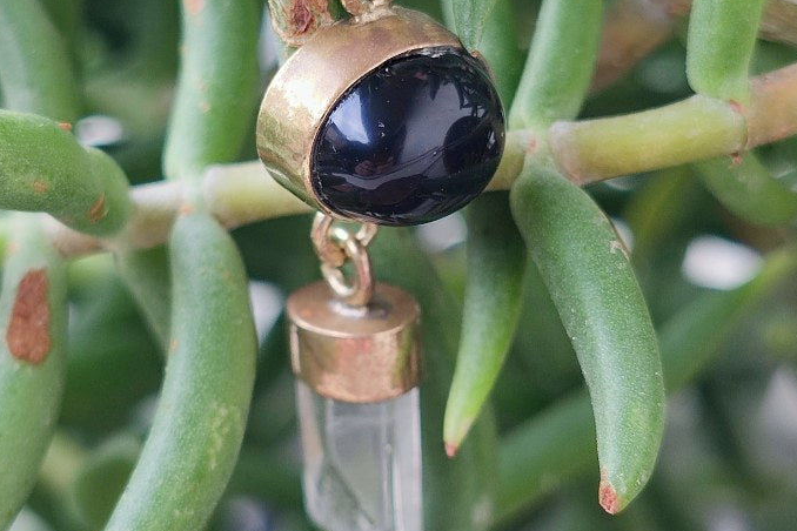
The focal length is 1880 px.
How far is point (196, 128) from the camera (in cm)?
10.4
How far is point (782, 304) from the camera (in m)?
0.142
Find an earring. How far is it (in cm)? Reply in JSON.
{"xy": [364, 177], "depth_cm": 9.1}
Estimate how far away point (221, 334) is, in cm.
9.5
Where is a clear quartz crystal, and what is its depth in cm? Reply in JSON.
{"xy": [364, 476], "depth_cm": 10.7}
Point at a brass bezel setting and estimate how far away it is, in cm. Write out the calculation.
Pixel: (330, 83)
Edges: (262, 161), (406, 11)
Size in pixels = √((406 − 262)² + (161 − 11)²) = 208 px
Real size ≈ 1.0 cm
Depth = focal length × real size / size in pixels = 1880 × 1.0 / 208 = 9.0 cm
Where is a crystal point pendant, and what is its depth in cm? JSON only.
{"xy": [361, 421], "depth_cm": 10.7}
